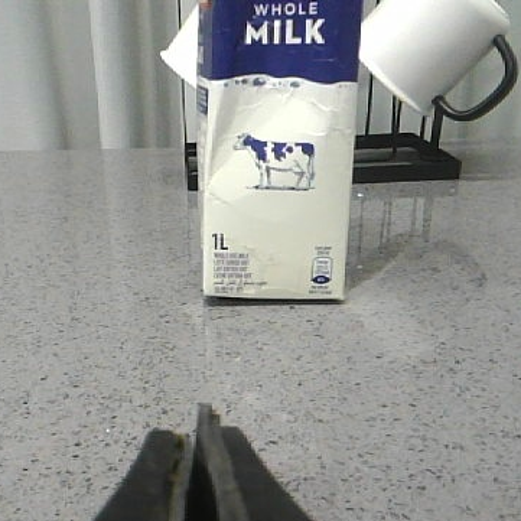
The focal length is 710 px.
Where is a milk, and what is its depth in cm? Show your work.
Position in the image: (277, 61)
Opposite edges: (199, 147), (352, 150)
Size in pixels = sqrt((352 - 199)**2 + (150 - 147)**2) = 153 px
Actual size ~ 7.2 cm
Distance = focal length * actual size / size in pixels = 710 * 7.2 / 153 = 33.4 cm
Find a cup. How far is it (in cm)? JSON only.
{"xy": [422, 44], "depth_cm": 51.5}
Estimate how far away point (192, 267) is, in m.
0.427
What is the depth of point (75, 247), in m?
0.468
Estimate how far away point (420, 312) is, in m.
0.358
